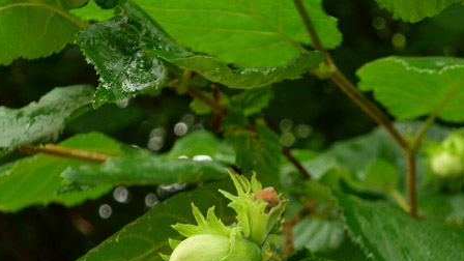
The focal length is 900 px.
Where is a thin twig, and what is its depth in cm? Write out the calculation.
Location: (225, 113)
Opposite edges: (189, 87), (311, 175)
Span in pixels = sqrt((311 - 189)**2 + (175 - 87)**2) = 150 px
Actual span ~ 4.8 cm
Distance from the camera = focal length * actual span / span in pixels = 900 * 4.8 / 150 = 28.8 cm
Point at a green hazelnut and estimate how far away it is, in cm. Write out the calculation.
Location: (452, 161)
Opposite edges: (441, 190), (463, 128)
Span in pixels = sqrt((463 - 441)**2 + (190 - 128)**2) = 66 px
Actual span ~ 2.9 cm
Distance from the camera = focal length * actual span / span in pixels = 900 * 2.9 / 66 = 39.5 cm
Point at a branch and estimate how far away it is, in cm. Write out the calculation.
Location: (65, 152)
Opposite edges: (19, 147), (112, 157)
Span in pixels = sqrt((112 - 19)**2 + (157 - 147)**2) = 94 px
Actual span ~ 3.4 cm
Distance from the camera = focal length * actual span / span in pixels = 900 * 3.4 / 94 = 32.6 cm
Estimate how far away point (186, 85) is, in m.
0.276
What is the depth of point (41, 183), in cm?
34.3
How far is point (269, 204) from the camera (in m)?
0.249
